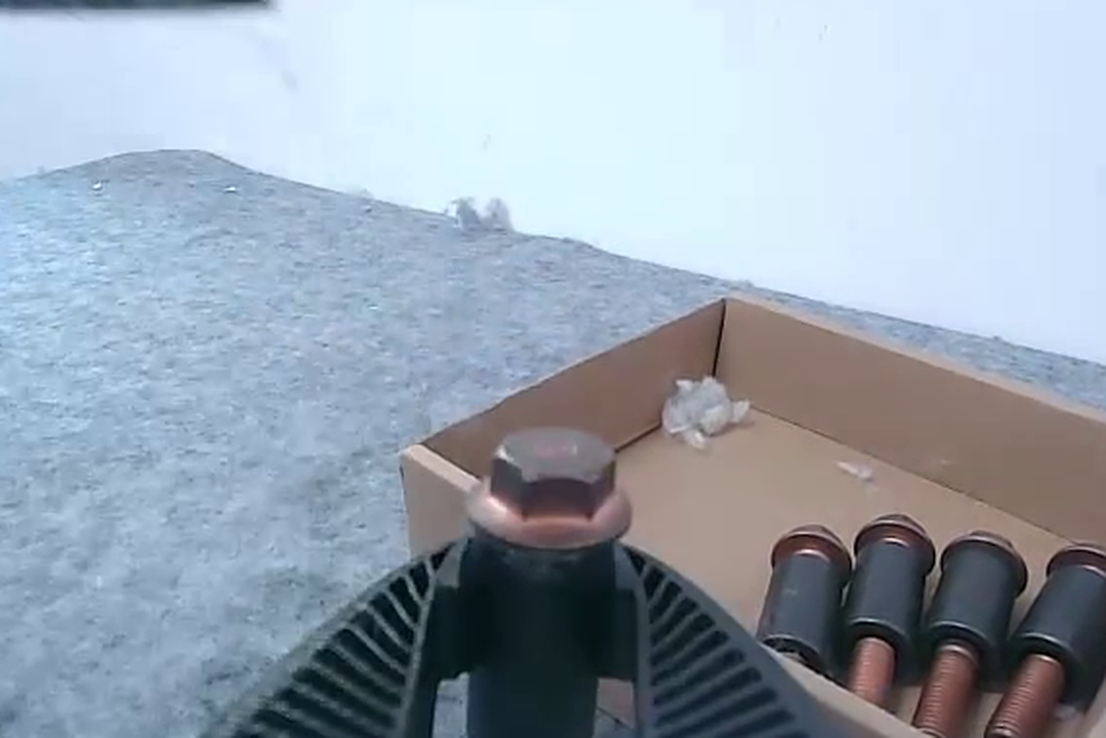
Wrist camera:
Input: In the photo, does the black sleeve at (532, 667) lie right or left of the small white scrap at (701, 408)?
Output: left
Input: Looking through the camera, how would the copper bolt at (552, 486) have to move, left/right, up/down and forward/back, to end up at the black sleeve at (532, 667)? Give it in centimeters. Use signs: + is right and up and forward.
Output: [-0.3, -2.4, +0.5]
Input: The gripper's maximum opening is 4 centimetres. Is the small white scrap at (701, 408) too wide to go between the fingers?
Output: no
